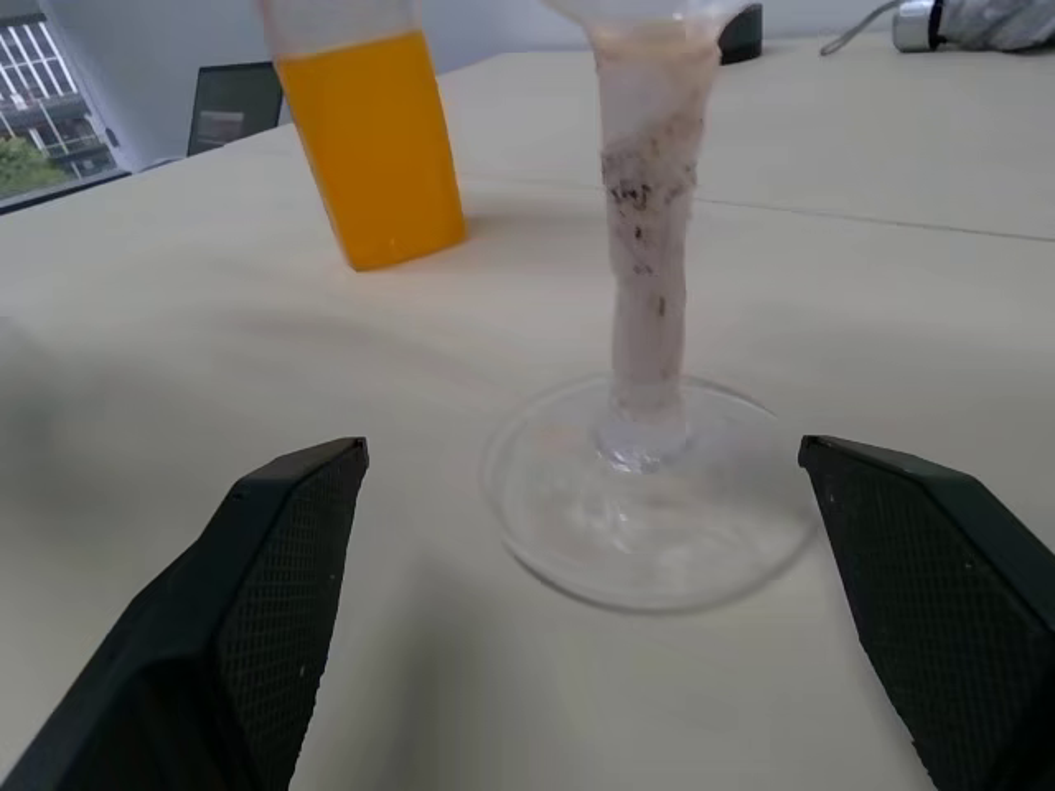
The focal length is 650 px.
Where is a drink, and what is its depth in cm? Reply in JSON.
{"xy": [365, 99], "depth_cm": 24.1}
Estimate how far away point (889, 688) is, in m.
0.081
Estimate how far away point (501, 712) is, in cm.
9.4
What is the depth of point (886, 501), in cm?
8.1
